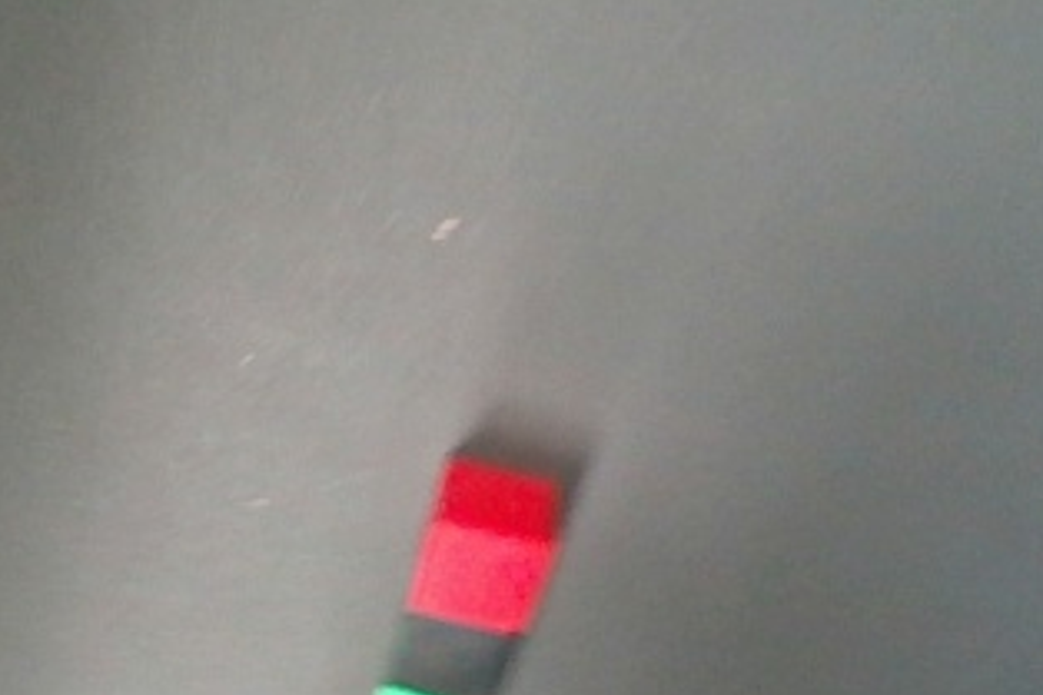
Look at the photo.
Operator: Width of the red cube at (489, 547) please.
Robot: 0.038 m
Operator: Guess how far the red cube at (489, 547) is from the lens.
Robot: 0.379 m
